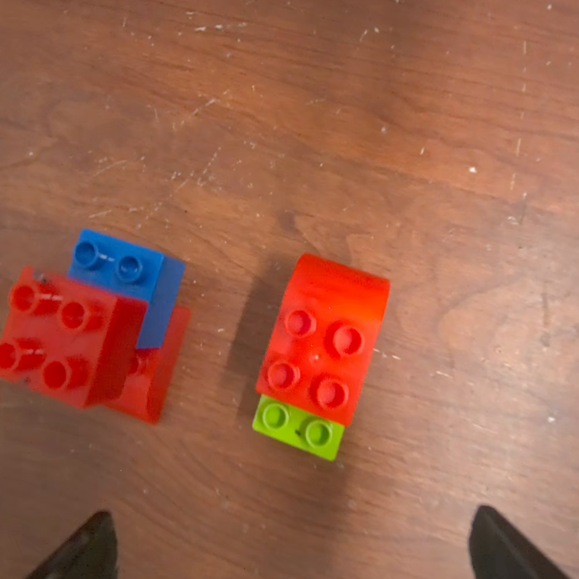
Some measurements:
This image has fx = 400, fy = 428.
Which half of the photo would you search to find the blue brick located at (114,266), right or left?
A. right
B. left
Answer:
B.
Sorting the image centre and the blue brick located at (114,266) by x ascending, which comes first, the centre or the object?
A. the object
B. the centre
Answer:
A.
